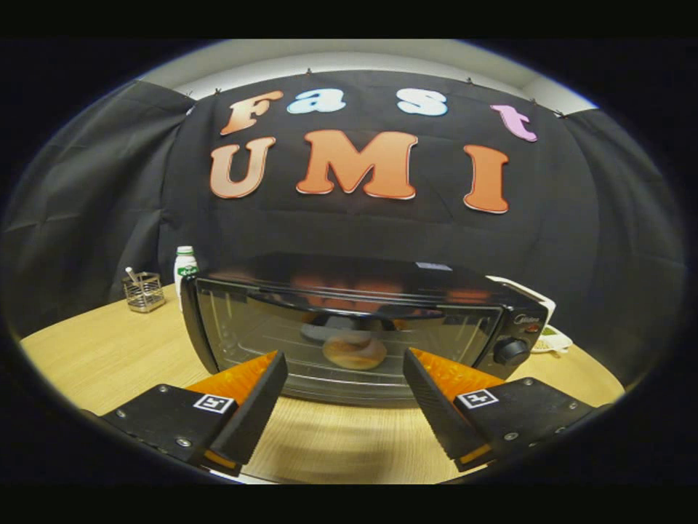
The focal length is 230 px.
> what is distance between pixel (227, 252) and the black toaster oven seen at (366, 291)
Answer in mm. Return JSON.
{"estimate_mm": 799}
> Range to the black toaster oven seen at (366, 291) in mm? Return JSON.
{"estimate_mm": 198}
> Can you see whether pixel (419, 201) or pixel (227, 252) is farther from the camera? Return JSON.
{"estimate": "pixel (227, 252)"}
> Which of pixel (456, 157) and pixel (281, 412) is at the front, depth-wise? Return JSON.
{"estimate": "pixel (281, 412)"}
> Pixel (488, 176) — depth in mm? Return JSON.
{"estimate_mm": 603}
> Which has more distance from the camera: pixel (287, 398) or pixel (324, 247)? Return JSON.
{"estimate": "pixel (324, 247)"}
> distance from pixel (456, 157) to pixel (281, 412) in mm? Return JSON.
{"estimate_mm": 814}
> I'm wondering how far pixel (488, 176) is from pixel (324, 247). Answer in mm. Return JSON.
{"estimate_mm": 601}
